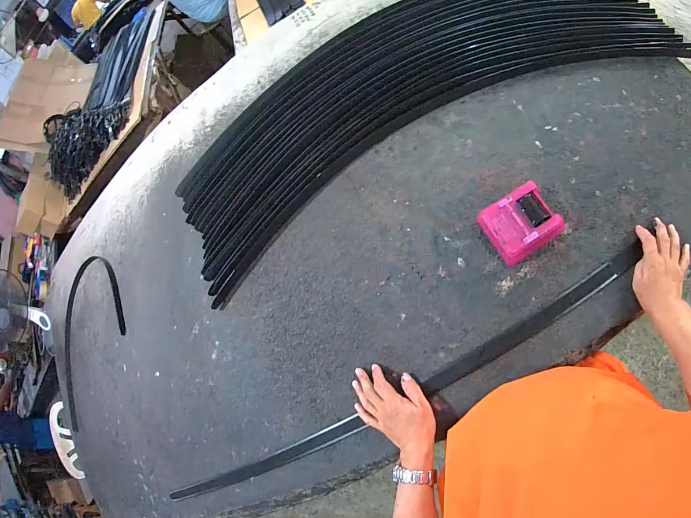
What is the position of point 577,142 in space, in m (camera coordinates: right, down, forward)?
(0.401, -0.212, 0.509)

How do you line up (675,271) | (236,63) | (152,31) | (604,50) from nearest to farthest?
(675,271), (604,50), (236,63), (152,31)

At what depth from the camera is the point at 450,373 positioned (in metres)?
0.529

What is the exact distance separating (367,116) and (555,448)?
0.662m

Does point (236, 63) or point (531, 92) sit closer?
point (531, 92)

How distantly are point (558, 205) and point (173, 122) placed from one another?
1189 millimetres

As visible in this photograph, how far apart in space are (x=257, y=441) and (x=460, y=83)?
826 millimetres

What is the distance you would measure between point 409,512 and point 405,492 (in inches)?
1.29

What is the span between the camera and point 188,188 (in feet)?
2.910

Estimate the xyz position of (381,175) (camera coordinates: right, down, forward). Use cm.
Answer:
(6.7, -16.1, 67.1)

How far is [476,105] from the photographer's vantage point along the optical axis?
61.3cm

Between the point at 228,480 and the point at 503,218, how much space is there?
0.775 meters

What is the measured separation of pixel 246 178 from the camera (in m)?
0.790

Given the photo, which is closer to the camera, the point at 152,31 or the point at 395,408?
the point at 395,408

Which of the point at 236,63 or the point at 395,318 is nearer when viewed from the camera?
the point at 395,318

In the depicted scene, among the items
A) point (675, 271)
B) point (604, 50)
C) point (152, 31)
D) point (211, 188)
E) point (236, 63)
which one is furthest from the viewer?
point (152, 31)

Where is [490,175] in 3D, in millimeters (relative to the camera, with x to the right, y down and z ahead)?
(249, -148, 574)

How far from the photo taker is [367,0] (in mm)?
832

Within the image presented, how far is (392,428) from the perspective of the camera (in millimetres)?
498

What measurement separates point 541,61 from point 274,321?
0.753 meters

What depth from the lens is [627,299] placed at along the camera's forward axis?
16.48 inches

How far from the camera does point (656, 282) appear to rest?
36.8cm

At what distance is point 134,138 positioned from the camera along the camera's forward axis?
1251 millimetres
